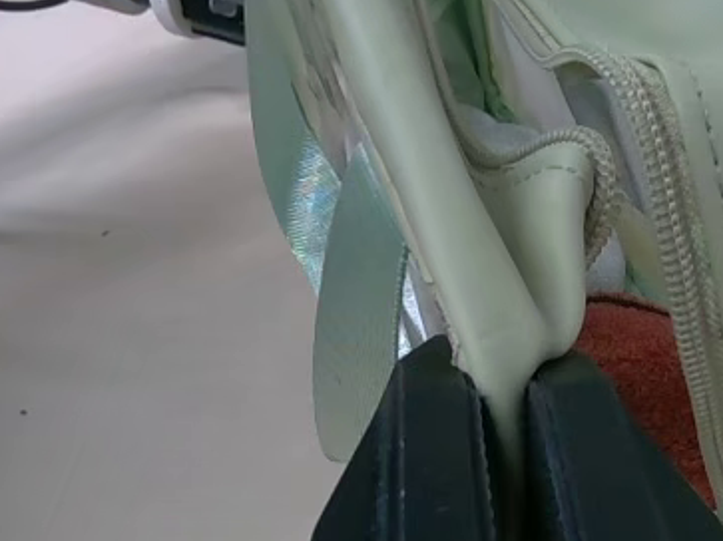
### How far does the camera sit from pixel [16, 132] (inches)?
Roughly 17.3 inches.

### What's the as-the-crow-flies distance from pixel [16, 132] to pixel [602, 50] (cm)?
My estimate is 40.8 centimetres.

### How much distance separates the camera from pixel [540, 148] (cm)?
Somewhere near 9.7 centimetres.

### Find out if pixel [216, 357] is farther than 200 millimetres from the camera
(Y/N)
Y

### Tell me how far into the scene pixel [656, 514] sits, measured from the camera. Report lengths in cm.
About 6.3 centimetres.

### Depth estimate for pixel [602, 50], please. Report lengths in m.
Roughly 0.100 metres.

